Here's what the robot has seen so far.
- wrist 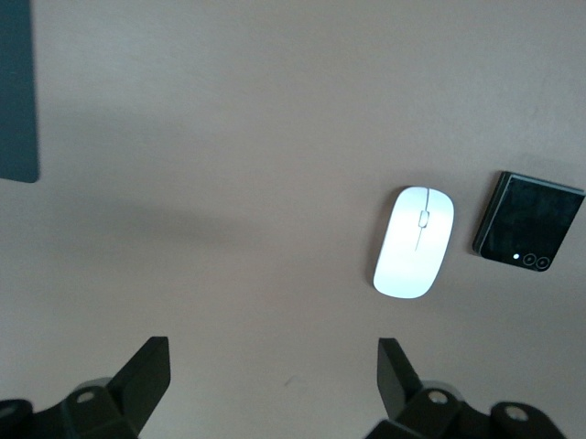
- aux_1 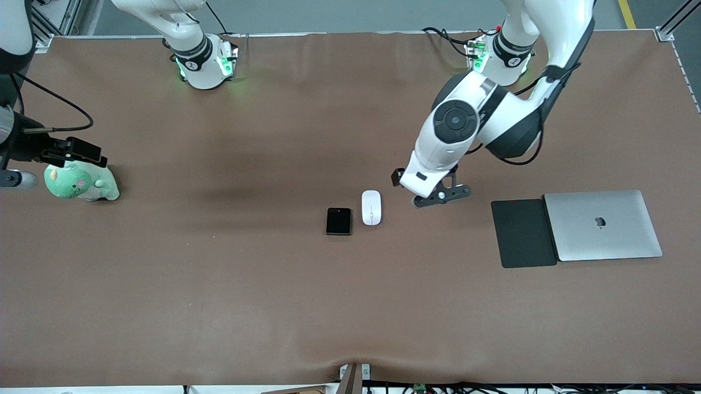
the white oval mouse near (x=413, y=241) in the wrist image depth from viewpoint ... 0.33 m.
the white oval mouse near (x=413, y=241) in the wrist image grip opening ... 0.06 m.
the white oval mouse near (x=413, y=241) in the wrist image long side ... 0.11 m.
